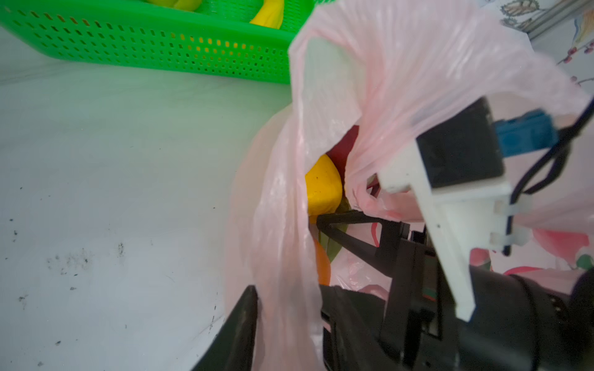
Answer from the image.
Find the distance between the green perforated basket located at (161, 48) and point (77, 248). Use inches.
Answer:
As the crow flies, the green perforated basket located at (161, 48) to point (77, 248) is 7.1 inches.
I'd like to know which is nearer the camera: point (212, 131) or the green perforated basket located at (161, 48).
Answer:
Depth-wise, of point (212, 131) and the green perforated basket located at (161, 48), the nearer is the green perforated basket located at (161, 48).
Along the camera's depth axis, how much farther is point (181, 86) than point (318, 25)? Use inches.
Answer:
Subtracting the depth of point (318, 25) from that of point (181, 86) gives 6.1 inches.
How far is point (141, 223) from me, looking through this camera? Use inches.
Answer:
The camera is separated from point (141, 223) by 7.7 inches.
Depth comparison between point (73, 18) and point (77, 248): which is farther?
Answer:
Of point (73, 18) and point (77, 248), the more remote from the camera is point (77, 248).
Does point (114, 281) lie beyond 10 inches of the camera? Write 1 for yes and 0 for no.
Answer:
0
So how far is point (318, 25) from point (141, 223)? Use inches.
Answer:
The estimated distance from point (141, 223) to point (318, 25) is 8.4 inches.
